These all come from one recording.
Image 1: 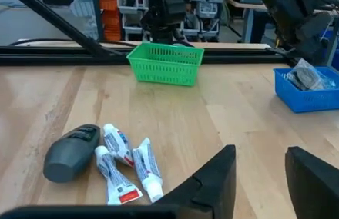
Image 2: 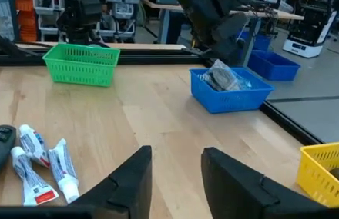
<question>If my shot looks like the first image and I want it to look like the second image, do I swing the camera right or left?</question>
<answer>right</answer>
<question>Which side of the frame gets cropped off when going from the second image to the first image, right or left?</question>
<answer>right</answer>
